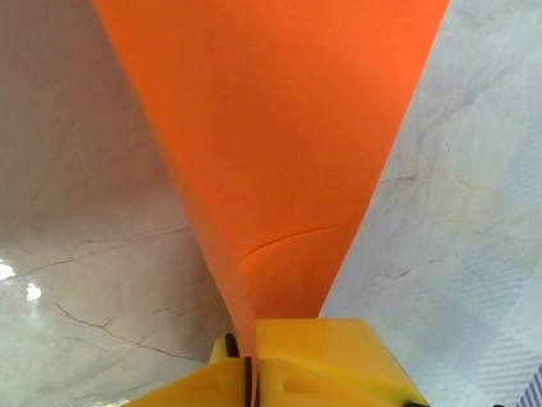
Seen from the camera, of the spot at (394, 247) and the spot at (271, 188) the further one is the spot at (394, 247).
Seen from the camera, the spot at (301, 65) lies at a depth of 0.125 metres.
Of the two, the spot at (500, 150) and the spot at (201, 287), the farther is the spot at (500, 150).
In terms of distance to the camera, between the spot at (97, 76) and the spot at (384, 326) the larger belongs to the spot at (384, 326).
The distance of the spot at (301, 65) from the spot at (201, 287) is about 0.068 metres.
